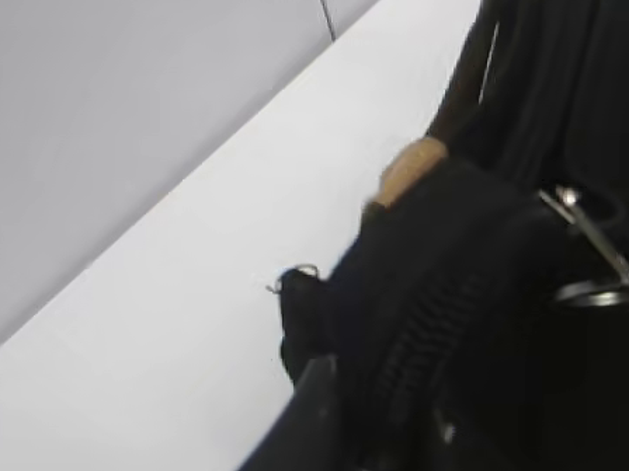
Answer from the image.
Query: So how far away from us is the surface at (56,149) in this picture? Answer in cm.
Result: around 42.9 cm
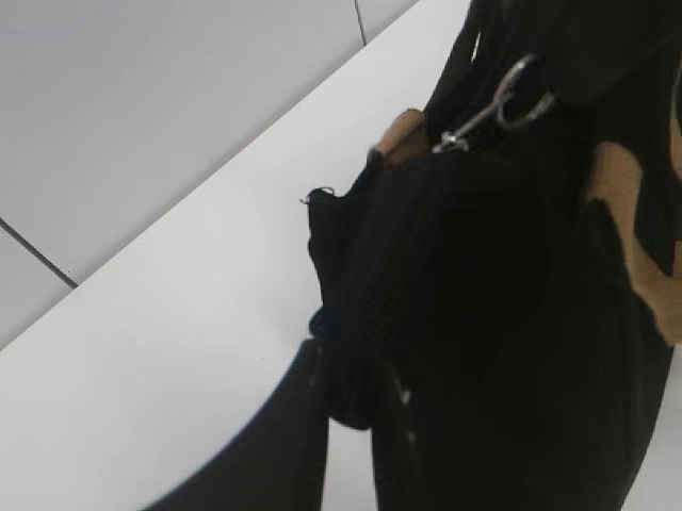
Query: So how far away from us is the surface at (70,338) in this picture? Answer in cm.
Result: around 41.2 cm
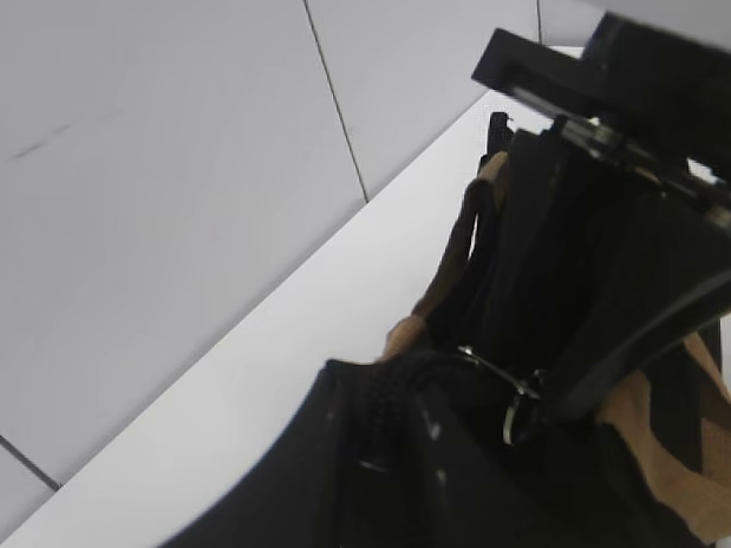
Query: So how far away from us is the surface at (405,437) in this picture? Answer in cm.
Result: around 9.9 cm
